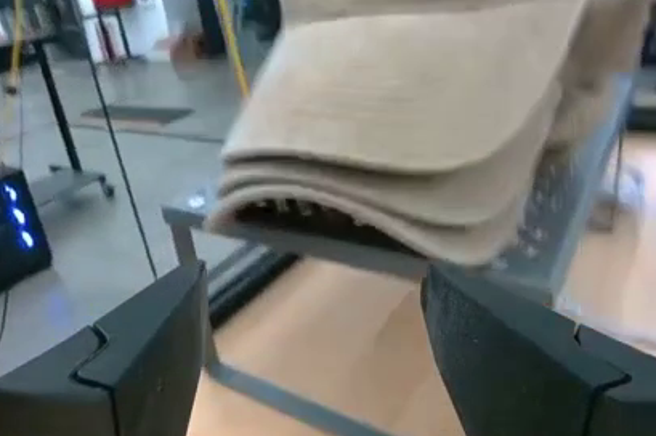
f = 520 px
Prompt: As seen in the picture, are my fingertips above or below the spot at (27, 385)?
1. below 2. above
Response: 2

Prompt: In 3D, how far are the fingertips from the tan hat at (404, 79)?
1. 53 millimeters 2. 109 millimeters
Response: 2

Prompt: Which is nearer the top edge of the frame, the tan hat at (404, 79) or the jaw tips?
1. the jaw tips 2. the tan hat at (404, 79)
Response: 2

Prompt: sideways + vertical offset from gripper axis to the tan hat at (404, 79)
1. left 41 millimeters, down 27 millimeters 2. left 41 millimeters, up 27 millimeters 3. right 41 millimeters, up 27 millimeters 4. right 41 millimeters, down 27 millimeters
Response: 3

